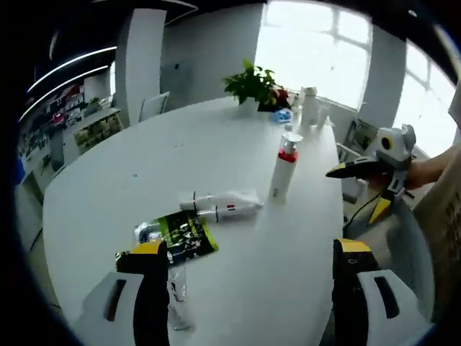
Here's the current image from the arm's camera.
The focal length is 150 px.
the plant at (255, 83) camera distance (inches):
32.8
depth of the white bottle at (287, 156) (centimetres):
29.1
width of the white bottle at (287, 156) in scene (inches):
1.6
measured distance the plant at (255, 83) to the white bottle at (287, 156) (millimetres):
775
